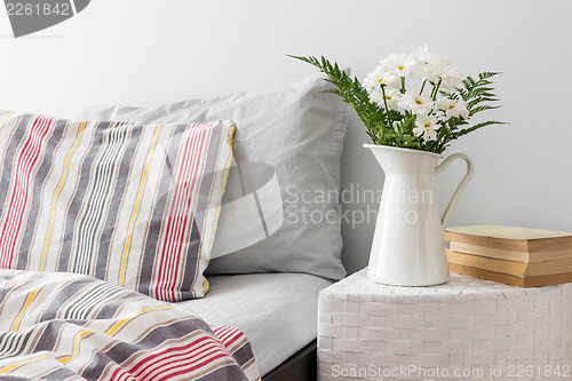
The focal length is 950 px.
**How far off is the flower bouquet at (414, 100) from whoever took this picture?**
Roughly 173.7 cm.

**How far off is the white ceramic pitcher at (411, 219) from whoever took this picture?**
Roughly 176.5 cm.

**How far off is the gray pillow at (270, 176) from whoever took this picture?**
Roughly 203.2 cm.

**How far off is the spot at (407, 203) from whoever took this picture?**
Roughly 176.8 cm.

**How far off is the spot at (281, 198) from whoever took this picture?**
Roughly 202.6 cm.

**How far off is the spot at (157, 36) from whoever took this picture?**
Roughly 244.5 cm.

